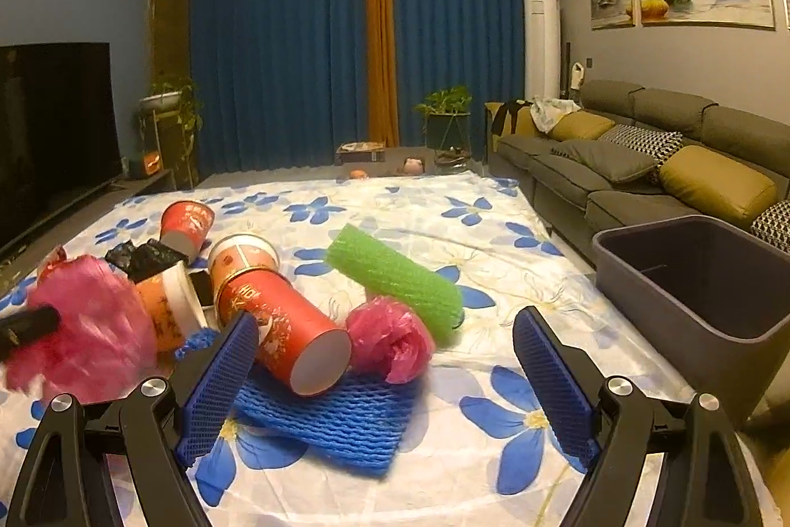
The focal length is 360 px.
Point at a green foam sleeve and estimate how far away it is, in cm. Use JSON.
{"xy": [355, 253], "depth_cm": 25.7}
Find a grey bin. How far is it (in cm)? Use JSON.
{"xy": [663, 275], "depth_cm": 34.5}
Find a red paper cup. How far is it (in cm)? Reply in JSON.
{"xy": [304, 350], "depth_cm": 18.7}
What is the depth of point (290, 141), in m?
3.189
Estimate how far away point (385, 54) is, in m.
2.965
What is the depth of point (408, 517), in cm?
13.6
